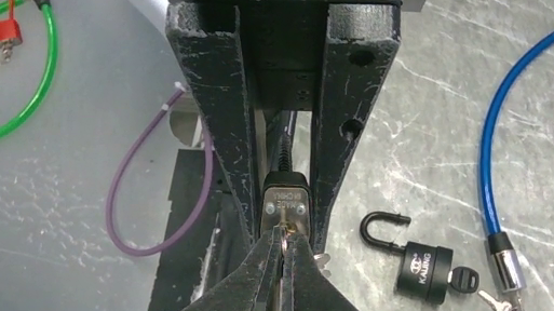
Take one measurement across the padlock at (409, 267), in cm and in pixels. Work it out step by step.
Real size ~ 5.5 cm
Edges: (395, 287), (427, 245)
Size in the image = sqrt((427 - 395)**2 + (287 - 245)**2) = 53 px
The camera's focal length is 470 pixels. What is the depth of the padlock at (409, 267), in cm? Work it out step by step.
Distance = focal length * real size / size in the image = 470 * 5.5 / 53 = 48.8 cm
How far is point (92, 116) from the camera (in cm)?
59.3
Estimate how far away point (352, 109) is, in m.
0.158
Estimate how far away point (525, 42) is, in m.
0.585
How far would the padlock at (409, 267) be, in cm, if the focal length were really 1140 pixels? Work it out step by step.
Distance = focal length * real size / size in the image = 1140 * 5.5 / 53 = 118.3 cm
